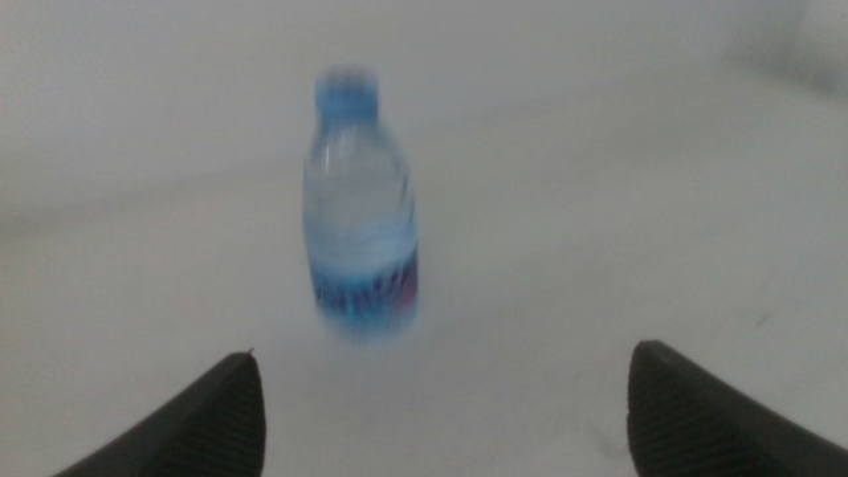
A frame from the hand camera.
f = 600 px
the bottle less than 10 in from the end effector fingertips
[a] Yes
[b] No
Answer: a
